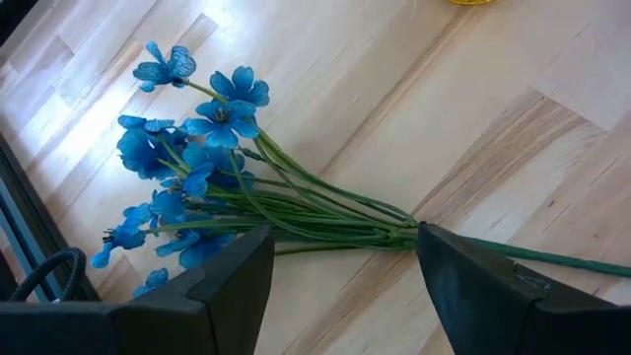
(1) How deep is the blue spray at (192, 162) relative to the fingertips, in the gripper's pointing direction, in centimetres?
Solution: approximately 7.8 cm
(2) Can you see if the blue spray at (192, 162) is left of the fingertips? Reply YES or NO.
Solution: YES
